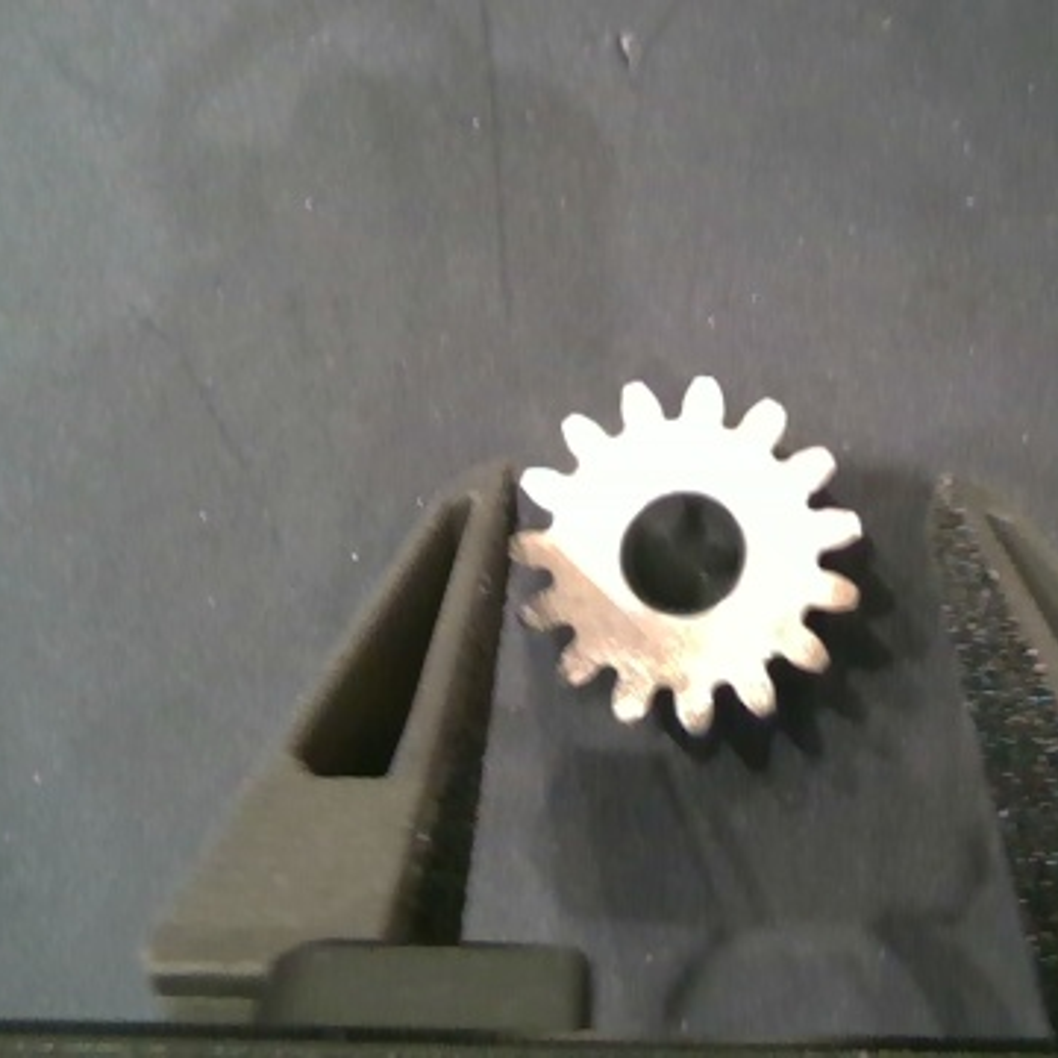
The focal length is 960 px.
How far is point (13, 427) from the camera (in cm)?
14.2
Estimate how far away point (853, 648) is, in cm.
13.7
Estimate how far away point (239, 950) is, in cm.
6.4
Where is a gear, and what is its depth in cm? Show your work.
Location: (686, 612)
Edges: (678, 714), (693, 383)
Size in the image = √((693 − 678)² + (714 − 383)²) = 331 px
Real size ≈ 4.1 cm
Depth = focal length × real size / size in the image = 960 × 4.1 / 331 = 11.9 cm
